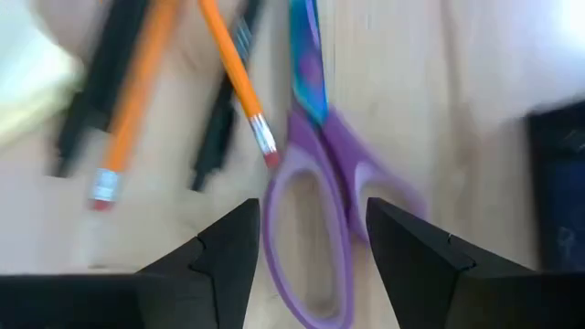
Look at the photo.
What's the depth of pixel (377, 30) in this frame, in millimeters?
Roughly 146 mm.
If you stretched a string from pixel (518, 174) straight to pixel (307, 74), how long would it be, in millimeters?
Roughly 112 mm.
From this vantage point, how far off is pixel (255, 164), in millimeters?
Roughly 142 mm.
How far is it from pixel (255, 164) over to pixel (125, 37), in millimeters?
Roughly 88 mm.
